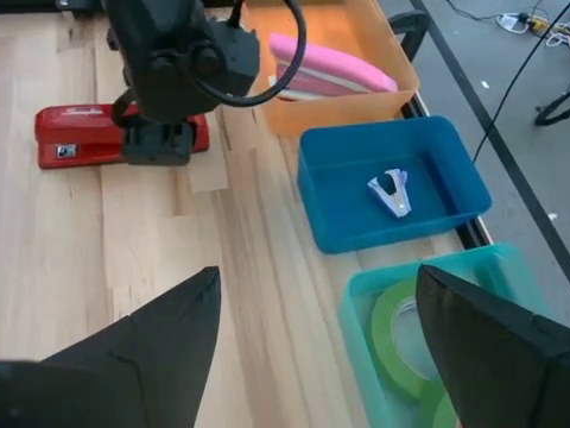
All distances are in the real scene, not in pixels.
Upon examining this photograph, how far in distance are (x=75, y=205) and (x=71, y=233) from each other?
0.107 feet

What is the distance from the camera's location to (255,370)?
35.5cm

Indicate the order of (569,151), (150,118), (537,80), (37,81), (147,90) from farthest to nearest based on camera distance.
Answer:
(537,80), (569,151), (37,81), (150,118), (147,90)

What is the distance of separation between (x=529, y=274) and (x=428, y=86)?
1.63m

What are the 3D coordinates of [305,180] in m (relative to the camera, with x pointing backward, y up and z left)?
(-0.405, 0.035, -0.022)

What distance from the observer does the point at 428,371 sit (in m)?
0.37

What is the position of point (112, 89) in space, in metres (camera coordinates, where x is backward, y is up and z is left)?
(-0.477, 0.154, 0.214)

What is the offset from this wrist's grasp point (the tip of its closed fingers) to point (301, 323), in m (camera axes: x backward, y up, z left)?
(-0.271, -0.089, -0.005)

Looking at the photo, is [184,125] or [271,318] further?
[271,318]

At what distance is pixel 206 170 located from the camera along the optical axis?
44.4 centimetres

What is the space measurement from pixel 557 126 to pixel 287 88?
1.85 meters

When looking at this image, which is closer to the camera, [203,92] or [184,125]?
[203,92]

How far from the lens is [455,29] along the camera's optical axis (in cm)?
203.7

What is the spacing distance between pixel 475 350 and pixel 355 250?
34.8cm

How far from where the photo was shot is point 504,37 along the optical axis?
206.3cm

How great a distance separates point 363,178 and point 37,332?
1.218 feet

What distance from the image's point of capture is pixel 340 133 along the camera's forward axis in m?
0.42

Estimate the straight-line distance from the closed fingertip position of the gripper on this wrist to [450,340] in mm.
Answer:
36

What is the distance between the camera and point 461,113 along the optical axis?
5.708ft

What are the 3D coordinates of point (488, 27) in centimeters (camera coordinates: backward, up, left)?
(-208.0, 101.2, -110.9)

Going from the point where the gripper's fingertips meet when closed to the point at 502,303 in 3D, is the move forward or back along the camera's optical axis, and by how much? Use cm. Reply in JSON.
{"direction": "back", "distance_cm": 2.9}

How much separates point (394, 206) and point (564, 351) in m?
0.39

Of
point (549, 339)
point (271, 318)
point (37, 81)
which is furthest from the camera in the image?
point (37, 81)

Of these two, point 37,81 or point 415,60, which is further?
point 415,60

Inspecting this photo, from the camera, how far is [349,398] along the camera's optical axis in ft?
1.17

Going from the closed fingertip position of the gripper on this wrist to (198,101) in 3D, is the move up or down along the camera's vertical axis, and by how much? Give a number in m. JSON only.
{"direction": "up", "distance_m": 0.096}

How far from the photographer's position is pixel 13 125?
43.4cm
